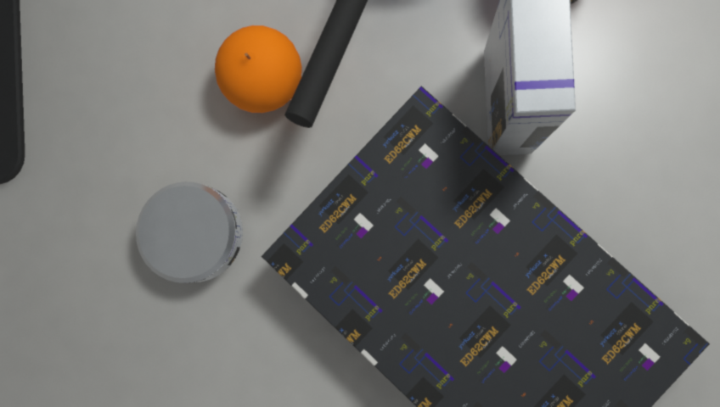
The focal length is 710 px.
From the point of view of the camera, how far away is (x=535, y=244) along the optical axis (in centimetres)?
54.4

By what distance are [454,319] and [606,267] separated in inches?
4.78

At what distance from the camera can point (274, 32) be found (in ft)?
1.908

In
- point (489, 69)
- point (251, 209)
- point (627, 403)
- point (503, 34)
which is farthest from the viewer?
point (251, 209)

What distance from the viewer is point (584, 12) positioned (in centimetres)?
61.6

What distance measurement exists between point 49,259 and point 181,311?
130 millimetres

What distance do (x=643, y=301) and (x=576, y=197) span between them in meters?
0.108

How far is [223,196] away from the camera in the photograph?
0.608m

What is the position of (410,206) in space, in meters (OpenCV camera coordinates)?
(0.039, 0.002, 0.555)

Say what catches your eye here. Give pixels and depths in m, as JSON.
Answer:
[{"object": "can", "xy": [188, 232], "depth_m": 0.591}, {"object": "box", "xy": [475, 279], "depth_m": 0.546}]

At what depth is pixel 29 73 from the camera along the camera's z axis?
0.652m

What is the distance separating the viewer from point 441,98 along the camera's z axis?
2.031ft

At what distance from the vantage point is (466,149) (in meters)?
0.555

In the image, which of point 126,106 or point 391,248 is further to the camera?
point 126,106

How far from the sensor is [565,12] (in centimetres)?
44.2

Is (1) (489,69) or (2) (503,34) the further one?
(1) (489,69)

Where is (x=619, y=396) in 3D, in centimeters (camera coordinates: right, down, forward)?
(19.3, 14.4, 53.0)

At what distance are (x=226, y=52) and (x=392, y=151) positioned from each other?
0.514ft
